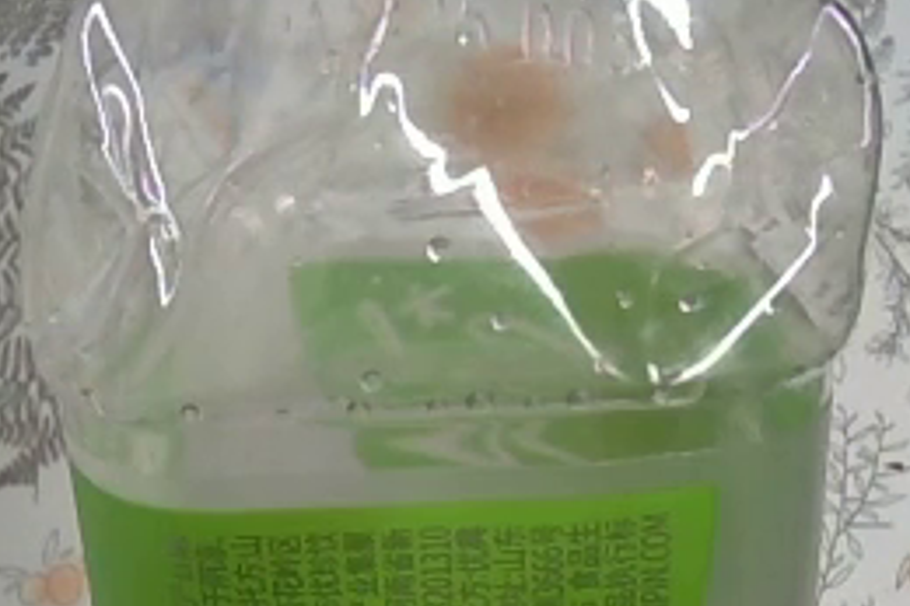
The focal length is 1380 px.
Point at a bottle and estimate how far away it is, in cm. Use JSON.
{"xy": [449, 197], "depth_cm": 7.7}
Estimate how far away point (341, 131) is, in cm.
7.8
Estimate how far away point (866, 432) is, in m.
0.380
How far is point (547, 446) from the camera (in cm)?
7.7
